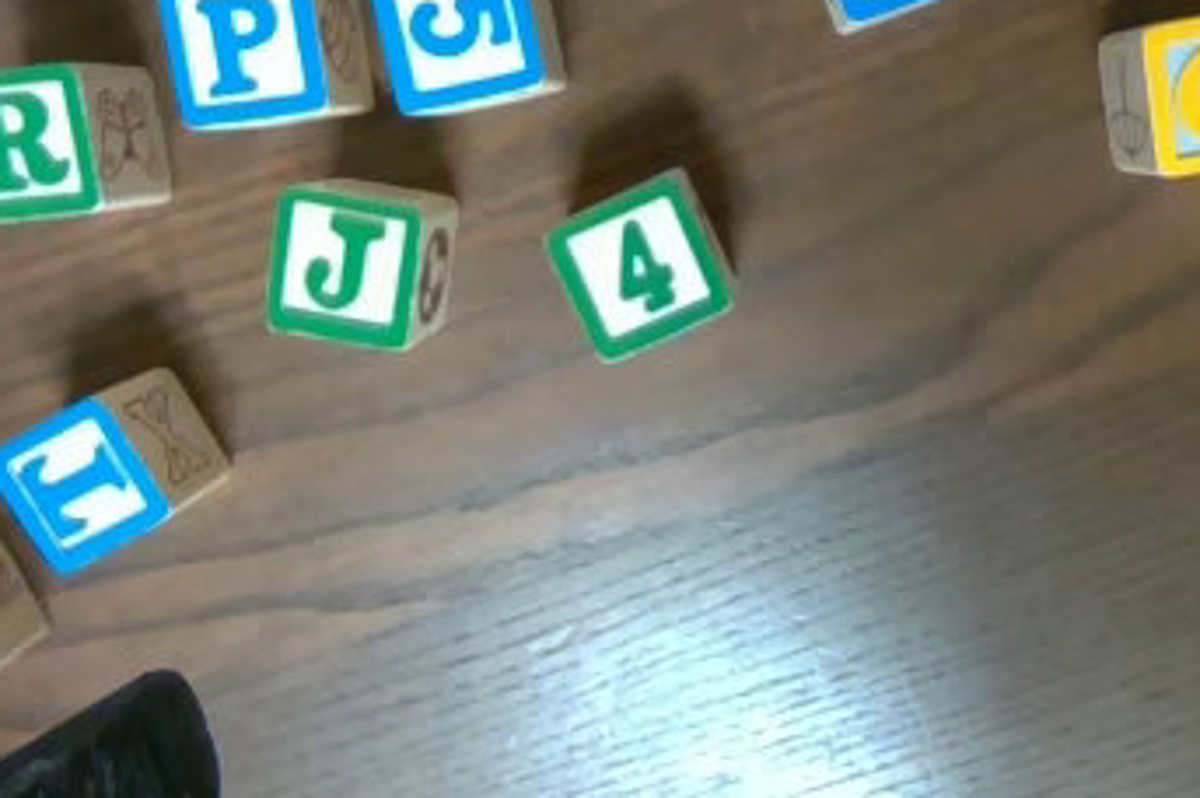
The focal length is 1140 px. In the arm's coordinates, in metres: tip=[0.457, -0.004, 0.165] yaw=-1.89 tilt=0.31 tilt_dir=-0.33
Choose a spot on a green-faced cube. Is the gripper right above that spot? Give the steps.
Green-faced cube: pixel (50, 127)
Where the gripper would land: (752, 379)
Gap right in the picture ≈ -0.142 m
Gap up in the picture ≈ 0.055 m
Picture right, in the arm's axes = (cos(yaw), sin(yaw)) = (cos(-1.89), sin(-1.89)) = (-0.314, -0.949)
Picture up, in the arm's axes = (-sin(yaw), cos(yaw)) = (0.949, -0.314)
Move = gap right × picture right + gap up × picture up = -0.142 × (-0.314, -0.949) + 0.055 × (0.949, -0.314) = (0.097, 0.117) m
New position = tip + move = (0.457, -0.004) + (0.097, 0.117) = (0.554, 0.113) m
Distance to move = √(0.097² + 0.117²) = 0.152 m
Lined up (within 0.02 m)? 0.152 ≥ 0.02, so no
